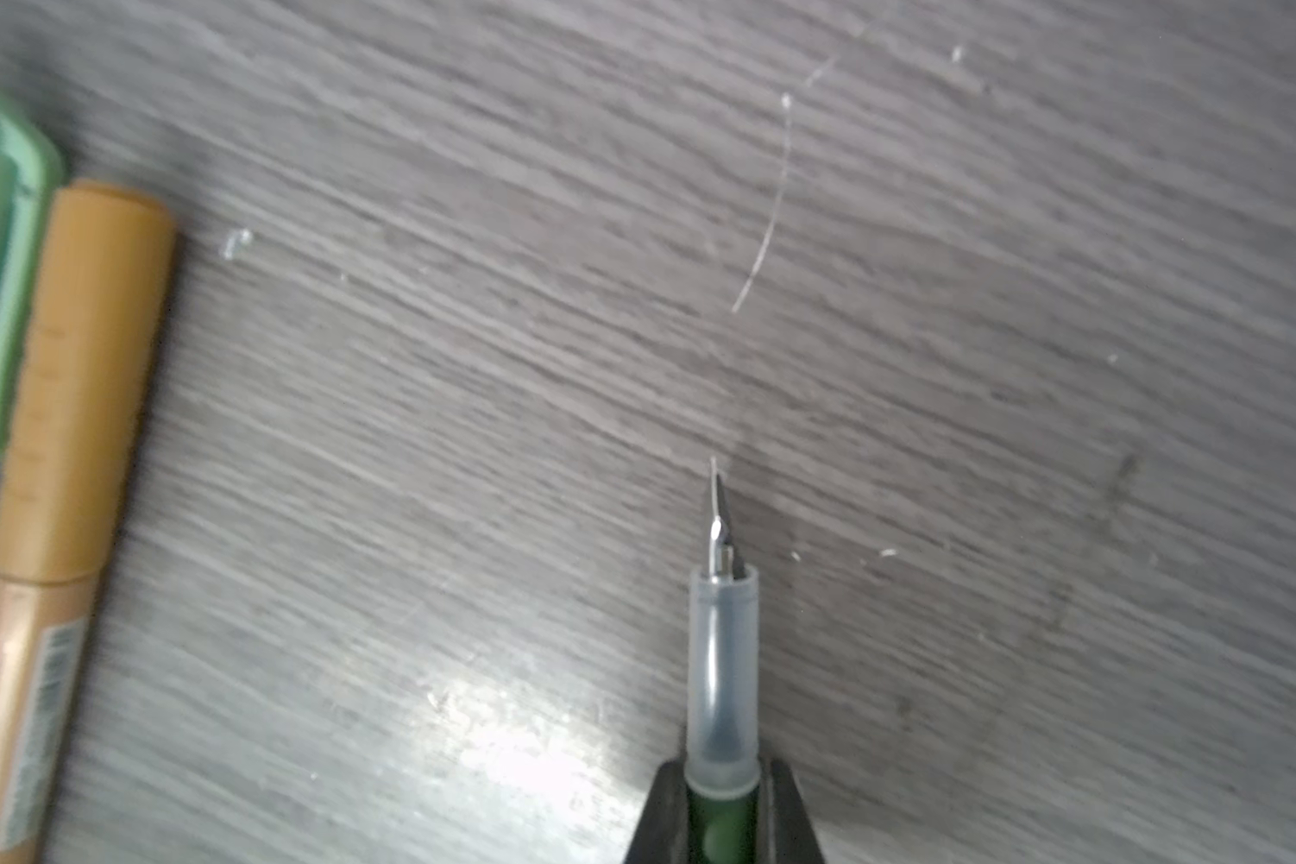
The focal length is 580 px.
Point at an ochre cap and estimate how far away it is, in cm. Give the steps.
Location: (106, 253)
Edges: (45, 583), (119, 187)
Span in pixels = √((119 − 45)² + (583 − 187)²) = 403 px
Physical span ≈ 5.8 cm
Distance = focal length × physical span ÷ span in pixels = 580 × 5.8 ÷ 403 = 8.3 cm
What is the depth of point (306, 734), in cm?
10.2
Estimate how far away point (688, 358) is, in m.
0.089
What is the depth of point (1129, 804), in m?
0.093
